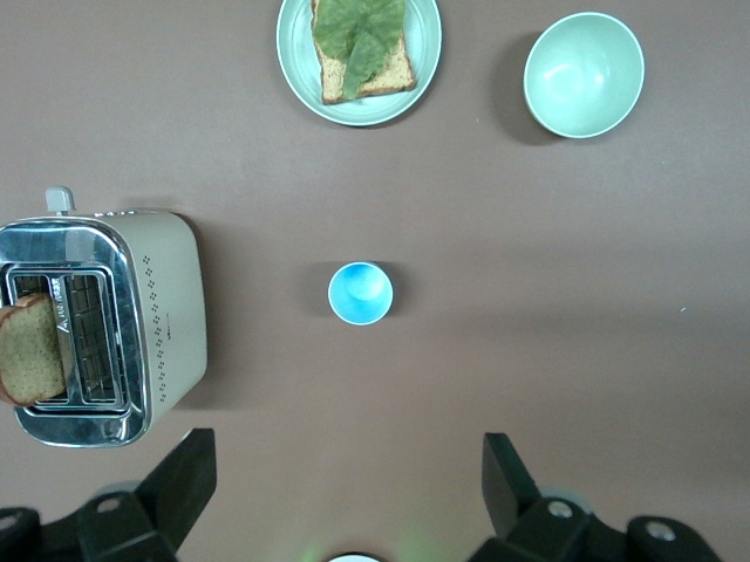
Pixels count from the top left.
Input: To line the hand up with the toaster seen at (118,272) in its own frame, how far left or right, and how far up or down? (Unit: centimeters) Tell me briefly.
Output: You'd move 25.0 centimeters left and 5.1 centimeters up.
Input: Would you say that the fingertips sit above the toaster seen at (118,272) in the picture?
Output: No.
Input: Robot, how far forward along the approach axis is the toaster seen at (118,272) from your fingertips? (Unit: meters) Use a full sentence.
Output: Along where the gripper points, the separation between its tips and the toaster seen at (118,272) is 0.293 meters.
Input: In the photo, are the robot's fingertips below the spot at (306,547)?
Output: No.
